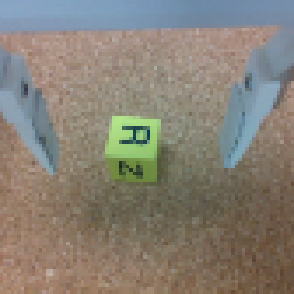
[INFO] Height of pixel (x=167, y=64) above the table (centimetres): 0
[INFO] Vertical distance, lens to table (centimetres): 24
